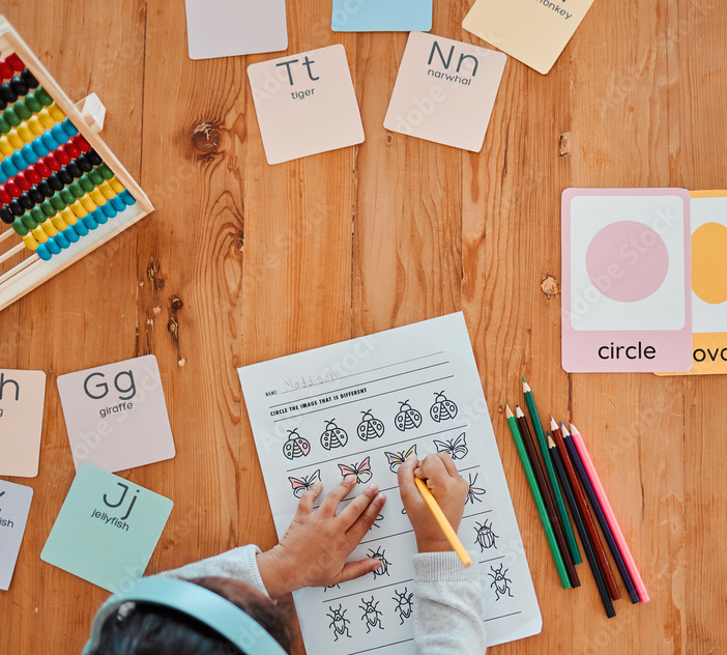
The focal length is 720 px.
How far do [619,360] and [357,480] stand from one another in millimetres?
354

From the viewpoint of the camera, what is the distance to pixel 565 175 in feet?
3.02

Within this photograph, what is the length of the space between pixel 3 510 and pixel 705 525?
0.86 m

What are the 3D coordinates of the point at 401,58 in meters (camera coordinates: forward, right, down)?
(0.93, 0.05, -0.34)

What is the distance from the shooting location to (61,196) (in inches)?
32.1

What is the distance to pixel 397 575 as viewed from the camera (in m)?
0.84

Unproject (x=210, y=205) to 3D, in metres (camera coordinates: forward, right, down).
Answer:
(0.92, -0.19, -0.15)

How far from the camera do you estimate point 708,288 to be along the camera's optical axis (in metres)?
0.89

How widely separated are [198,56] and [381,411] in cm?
51

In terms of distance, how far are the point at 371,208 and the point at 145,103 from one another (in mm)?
316

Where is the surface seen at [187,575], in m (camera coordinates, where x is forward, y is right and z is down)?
(0.82, -0.20, 0.29)

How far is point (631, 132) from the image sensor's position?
3.04 ft

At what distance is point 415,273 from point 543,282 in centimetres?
16

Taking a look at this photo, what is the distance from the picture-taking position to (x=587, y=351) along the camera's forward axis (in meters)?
0.89

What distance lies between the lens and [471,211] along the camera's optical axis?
92cm

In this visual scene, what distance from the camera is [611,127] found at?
0.93 metres

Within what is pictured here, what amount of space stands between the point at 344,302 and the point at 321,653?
0.42 metres

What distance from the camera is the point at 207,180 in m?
0.93
